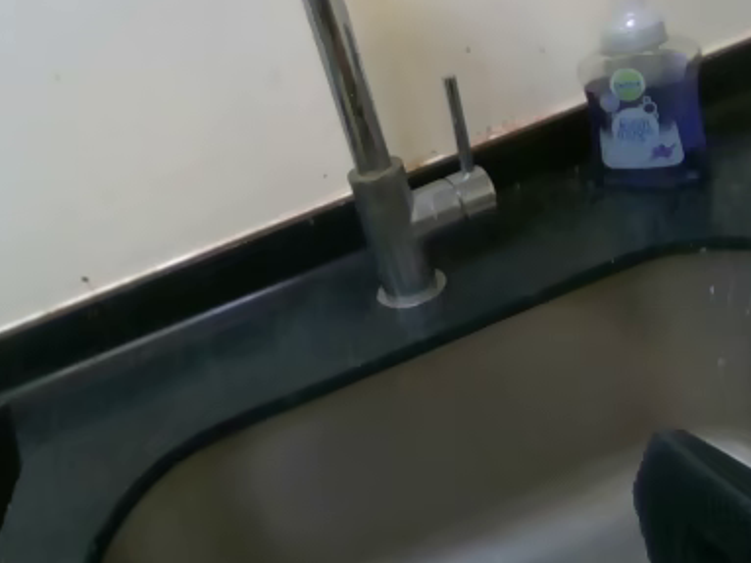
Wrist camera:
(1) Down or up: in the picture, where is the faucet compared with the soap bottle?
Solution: down
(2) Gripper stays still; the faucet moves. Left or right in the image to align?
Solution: left
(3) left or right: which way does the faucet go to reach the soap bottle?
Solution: right
